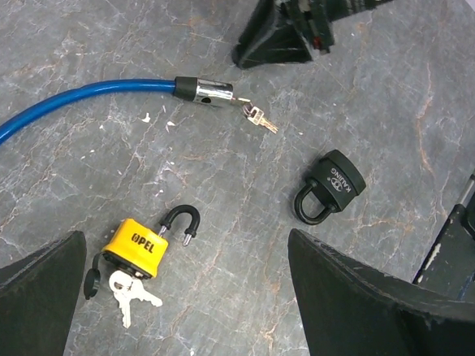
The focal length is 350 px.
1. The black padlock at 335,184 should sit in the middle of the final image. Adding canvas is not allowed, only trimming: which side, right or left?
Left.
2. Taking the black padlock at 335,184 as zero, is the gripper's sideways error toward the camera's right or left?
Left.
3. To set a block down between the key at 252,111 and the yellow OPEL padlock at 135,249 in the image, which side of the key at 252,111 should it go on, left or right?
Left.
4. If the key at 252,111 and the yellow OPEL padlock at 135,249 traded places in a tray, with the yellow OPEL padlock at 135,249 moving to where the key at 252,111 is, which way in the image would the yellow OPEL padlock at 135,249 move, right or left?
Right.
